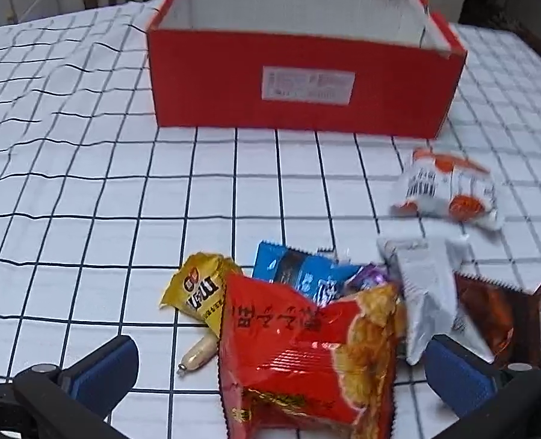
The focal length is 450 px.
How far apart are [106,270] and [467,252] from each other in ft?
0.93

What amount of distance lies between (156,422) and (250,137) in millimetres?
271

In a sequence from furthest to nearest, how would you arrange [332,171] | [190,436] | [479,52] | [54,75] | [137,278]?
[479,52] → [54,75] → [332,171] → [137,278] → [190,436]

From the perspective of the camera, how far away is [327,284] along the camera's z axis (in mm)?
277

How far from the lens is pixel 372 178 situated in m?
0.39

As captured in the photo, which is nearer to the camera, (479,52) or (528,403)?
(528,403)

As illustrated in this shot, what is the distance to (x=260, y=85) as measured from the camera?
1.269 feet

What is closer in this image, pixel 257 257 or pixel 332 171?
pixel 257 257

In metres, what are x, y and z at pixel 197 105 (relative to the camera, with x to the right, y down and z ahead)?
(-0.068, -0.106, 0.406)

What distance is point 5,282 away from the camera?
30.1 centimetres

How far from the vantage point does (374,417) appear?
0.22 meters

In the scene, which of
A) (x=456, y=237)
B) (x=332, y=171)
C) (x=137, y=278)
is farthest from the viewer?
(x=332, y=171)

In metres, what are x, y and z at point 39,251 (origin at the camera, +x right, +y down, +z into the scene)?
(-0.182, 0.024, 0.322)

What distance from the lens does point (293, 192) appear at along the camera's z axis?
1.238ft

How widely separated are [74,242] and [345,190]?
8.94 inches

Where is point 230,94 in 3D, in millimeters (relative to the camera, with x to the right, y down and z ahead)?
(-37, -113, 395)

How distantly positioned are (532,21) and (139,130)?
2921 mm

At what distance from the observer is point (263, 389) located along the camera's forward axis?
8.39 inches

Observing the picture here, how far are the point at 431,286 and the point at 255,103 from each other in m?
0.24

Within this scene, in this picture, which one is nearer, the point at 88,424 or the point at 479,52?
the point at 88,424

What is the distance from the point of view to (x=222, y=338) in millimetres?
249

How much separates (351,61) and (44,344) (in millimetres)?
326

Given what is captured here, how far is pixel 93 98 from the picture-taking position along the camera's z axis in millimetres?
458
